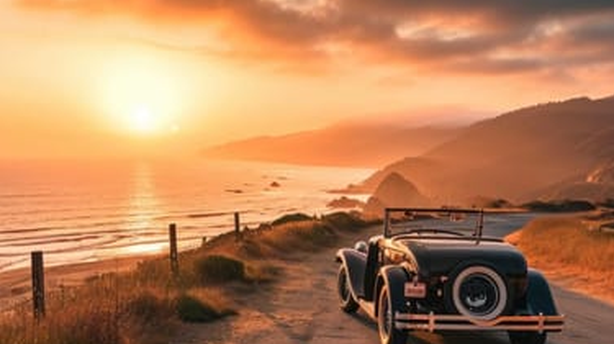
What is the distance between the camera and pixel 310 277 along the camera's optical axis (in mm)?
15928

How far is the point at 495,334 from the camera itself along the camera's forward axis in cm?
886

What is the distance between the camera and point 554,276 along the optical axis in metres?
17.2

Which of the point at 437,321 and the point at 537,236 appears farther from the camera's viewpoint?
the point at 537,236

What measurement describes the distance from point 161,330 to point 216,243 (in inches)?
571

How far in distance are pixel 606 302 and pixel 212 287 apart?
29.1 feet

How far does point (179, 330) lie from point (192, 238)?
1784 inches

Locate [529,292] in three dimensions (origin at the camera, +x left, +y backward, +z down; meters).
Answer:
(-2.93, -7.53, 1.60)

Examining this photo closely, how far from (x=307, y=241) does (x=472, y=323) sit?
18869 millimetres

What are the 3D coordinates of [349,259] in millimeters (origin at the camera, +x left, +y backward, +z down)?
(-758, -10215, 1581)

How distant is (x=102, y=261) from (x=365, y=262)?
110 ft

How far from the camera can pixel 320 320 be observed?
397 inches

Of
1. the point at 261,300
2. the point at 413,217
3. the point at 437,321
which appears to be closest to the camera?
the point at 437,321

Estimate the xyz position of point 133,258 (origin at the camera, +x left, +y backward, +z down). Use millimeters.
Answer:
(12616, -41217, 6284)

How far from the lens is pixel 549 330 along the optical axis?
709 cm

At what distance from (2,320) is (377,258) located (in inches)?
214

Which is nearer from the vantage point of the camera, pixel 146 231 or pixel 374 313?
pixel 374 313

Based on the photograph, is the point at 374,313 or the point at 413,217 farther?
the point at 413,217

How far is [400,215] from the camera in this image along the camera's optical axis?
9.98 m

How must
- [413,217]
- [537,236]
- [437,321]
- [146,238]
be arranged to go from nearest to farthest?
[437,321]
[413,217]
[537,236]
[146,238]

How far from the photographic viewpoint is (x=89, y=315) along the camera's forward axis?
718 centimetres

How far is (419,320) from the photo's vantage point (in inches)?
276
